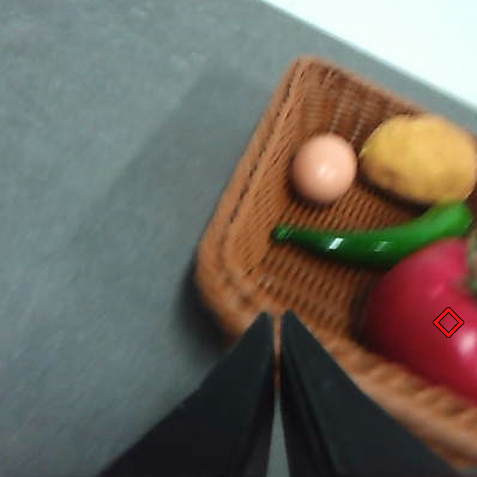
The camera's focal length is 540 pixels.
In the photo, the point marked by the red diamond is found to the right of the gripper.
